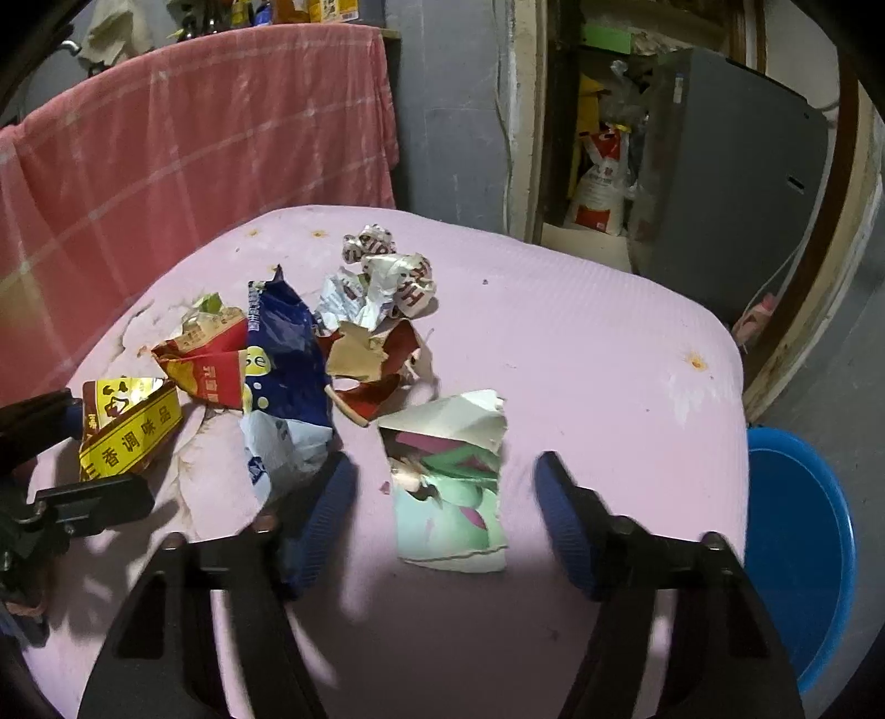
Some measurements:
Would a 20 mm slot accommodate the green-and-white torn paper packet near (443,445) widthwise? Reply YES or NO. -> NO
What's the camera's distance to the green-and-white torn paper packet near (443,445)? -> 101 mm
